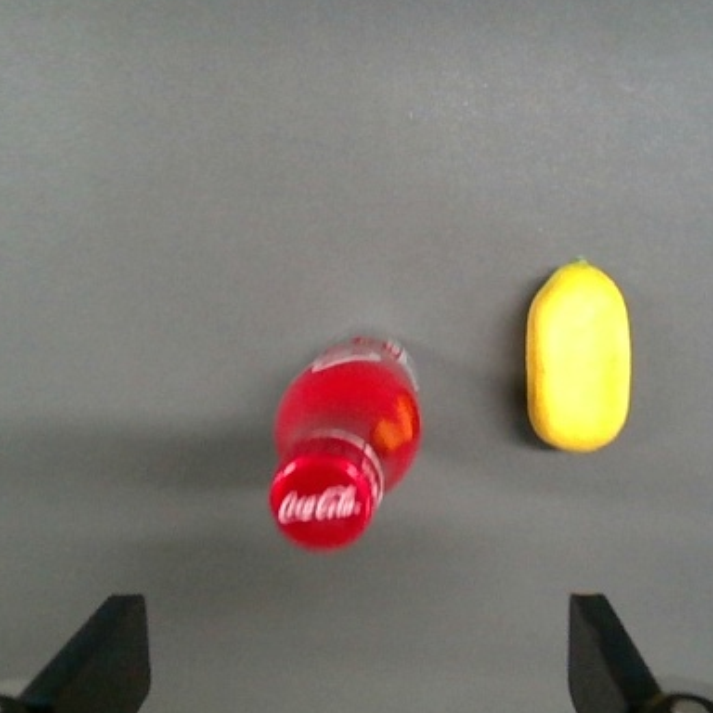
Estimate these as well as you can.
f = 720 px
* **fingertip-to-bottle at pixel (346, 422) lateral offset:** left 0.5 centimetres
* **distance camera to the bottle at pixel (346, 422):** 20.6 centimetres
